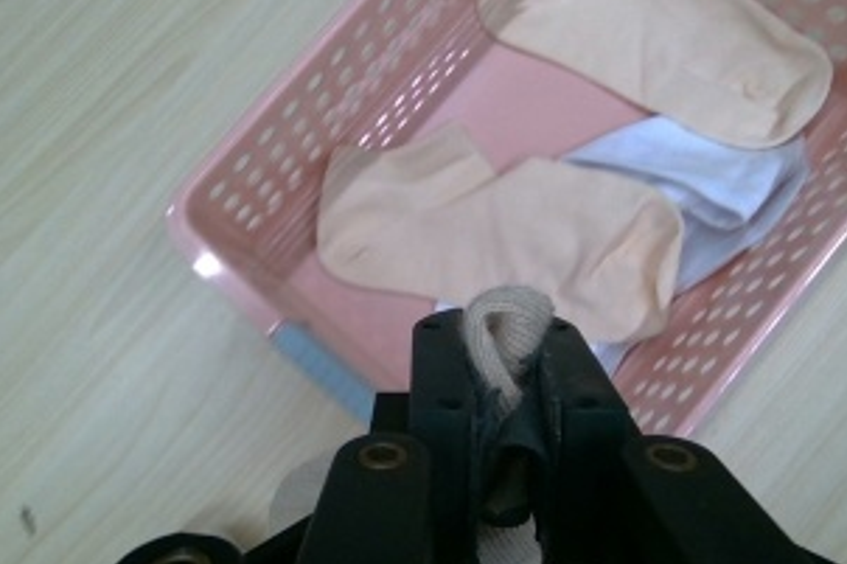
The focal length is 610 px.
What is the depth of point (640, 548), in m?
0.068
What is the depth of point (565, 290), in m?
0.292
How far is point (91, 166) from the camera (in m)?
0.320
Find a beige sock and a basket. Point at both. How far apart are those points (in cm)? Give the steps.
Beige sock: at (438, 231), depth ≈ 30.9 cm
Basket: at (405, 71), depth ≈ 31.1 cm
Difference across the image ≈ 8.4 cm
Depth difference = 31.1 - 30.9 = 0.2 cm
Straight-line distance = sqrt(difference across the image^2 + depth difference^2) = sqrt(8.4^2 + 0.2^2) = 8.4 cm
